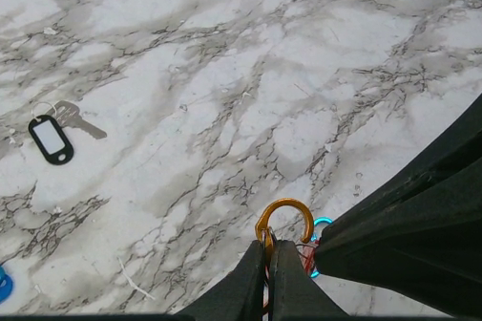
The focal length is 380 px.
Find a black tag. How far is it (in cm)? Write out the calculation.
Pixel: (45, 130)
Opposite edges: (39, 147), (63, 132)
Size in pixels = sqrt((63 - 39)^2 + (147 - 132)^2) = 28 px
Physical size: about 2.2 cm
Depth = focal length * physical size / size in pixels = 380 * 2.2 / 28 = 29.9 cm
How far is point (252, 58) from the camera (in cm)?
36.3
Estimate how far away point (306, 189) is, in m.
0.316
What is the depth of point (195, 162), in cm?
31.3
